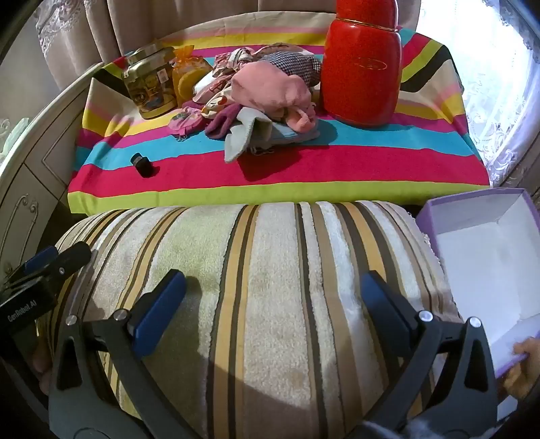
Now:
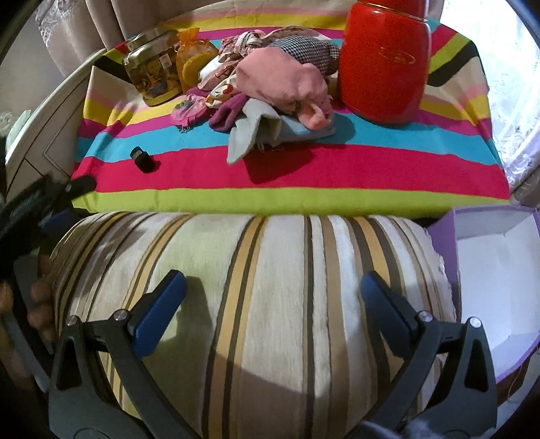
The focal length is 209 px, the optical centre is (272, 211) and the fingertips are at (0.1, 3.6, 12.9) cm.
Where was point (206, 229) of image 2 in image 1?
[200, 219]
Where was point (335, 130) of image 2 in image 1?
[319, 133]
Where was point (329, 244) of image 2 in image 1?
[321, 230]
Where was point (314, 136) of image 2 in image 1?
[300, 139]
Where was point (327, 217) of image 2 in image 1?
[316, 203]
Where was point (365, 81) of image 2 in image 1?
[344, 89]
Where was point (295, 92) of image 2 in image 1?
[283, 99]
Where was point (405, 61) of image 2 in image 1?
[379, 69]
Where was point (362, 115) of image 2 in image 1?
[342, 120]
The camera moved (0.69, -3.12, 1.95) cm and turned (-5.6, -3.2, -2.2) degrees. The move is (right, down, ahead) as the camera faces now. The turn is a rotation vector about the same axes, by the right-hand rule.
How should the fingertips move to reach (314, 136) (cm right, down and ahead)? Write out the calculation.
Match in image 1: (300, 139)
Lens distortion: small
With the camera's turn undone = (300, 139) rotated by (5.6, 3.2, 2.2) degrees = (317, 116)
Disparity in y = 116 - 136 = -20 px
Pixels from centre = 116 - 211 = -95 px
Depth = (focal length * move down - pixels from centre * move ahead) / disparity = (209 * (-3.12) - (-95) * 1.95) / (-20) = (-652.08 - (-185.25)) / (-20) = -466.83 / (-20) = 23.3 cm
Right of the camera: about 4.9 cm
Down from the camera: about -8.8 cm
Offset = (right, down, depth) - fingertips = (4.9, -8.8, 23.3) - (0.1, 3.6, 12.9) = (4.8, -12.4, 10.4) cm
Between the fingers? no
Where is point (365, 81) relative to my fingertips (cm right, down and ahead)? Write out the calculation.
Match in image 1: (344, 89)
Lens distortion: too large to triangulate
Estimated depth: about 20.8 cm
Right of the camera: about 11.8 cm
Down from the camera: about -16.5 cm
Offset = (right, down, depth) - fingertips = (11.8, -16.5, 20.8) - (0.1, 3.6, 12.9) = (11.7, -20.1, 7.9) cm
Between the fingers? no
